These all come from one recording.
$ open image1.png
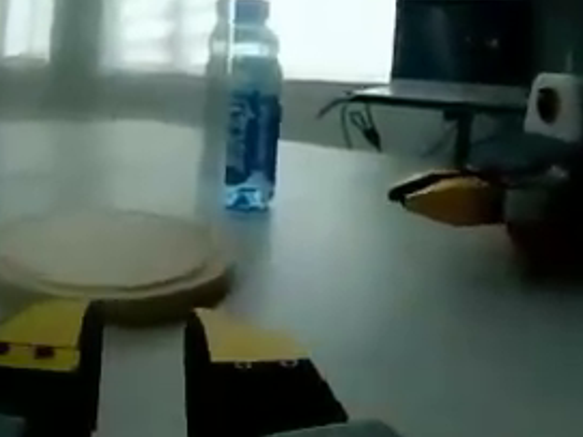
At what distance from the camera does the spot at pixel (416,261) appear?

Around 38.1 cm.

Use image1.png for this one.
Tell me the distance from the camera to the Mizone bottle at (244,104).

Around 43.3 cm.

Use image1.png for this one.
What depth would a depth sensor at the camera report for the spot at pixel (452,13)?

Around 100.9 cm.

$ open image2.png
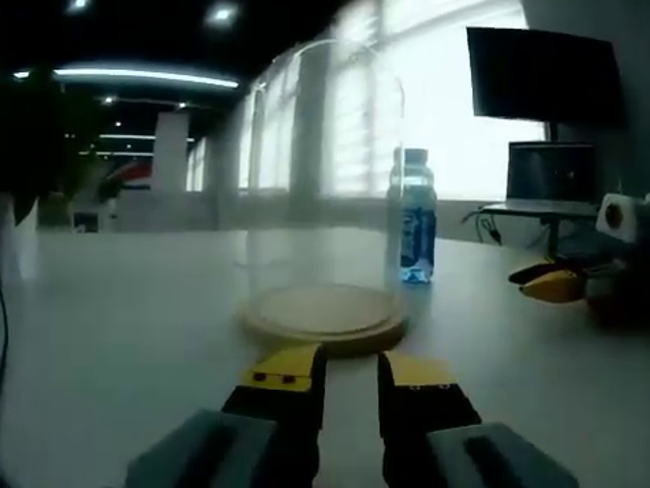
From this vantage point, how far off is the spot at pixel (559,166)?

Around 77.2 cm.

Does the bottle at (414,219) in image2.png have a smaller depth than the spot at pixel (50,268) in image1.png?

No.

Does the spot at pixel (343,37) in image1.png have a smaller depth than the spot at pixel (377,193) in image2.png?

No.

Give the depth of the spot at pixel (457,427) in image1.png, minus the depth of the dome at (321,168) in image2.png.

-4.1 cm.

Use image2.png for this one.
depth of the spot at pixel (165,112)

Around 405.7 cm.

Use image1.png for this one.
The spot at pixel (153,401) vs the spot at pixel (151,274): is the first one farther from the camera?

No.

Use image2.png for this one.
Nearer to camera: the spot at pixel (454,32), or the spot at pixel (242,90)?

The spot at pixel (454,32).

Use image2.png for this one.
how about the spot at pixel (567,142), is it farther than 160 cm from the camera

No.

